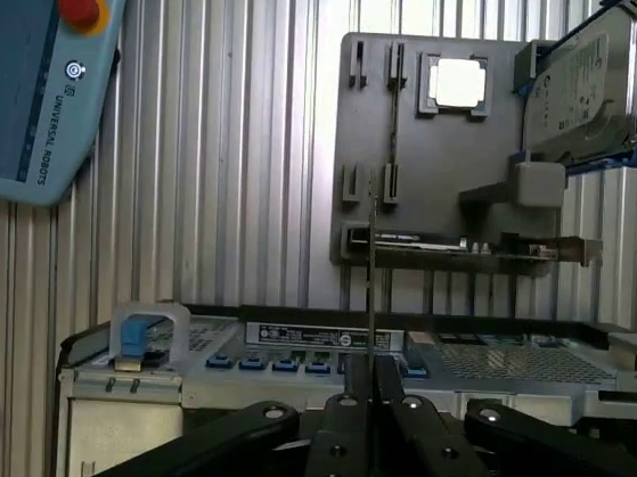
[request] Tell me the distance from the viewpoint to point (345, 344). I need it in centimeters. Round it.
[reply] About 40 centimeters.
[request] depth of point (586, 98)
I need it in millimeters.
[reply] About 307 millimeters.
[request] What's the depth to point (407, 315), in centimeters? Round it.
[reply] About 40 centimeters.
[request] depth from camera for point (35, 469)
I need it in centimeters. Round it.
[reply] About 42 centimeters.
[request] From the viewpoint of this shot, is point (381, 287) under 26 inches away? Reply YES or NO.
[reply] YES.
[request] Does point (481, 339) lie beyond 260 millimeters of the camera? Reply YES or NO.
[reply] YES.
